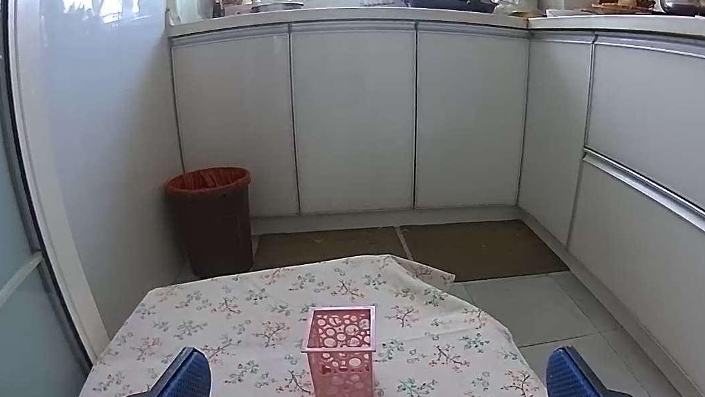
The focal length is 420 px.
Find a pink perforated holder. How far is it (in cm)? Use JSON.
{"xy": [341, 336], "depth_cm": 48.8}
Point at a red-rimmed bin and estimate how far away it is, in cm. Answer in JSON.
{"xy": [210, 199], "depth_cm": 106.5}
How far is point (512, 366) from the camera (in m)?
0.518
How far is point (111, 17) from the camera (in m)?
0.724
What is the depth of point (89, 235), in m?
0.705
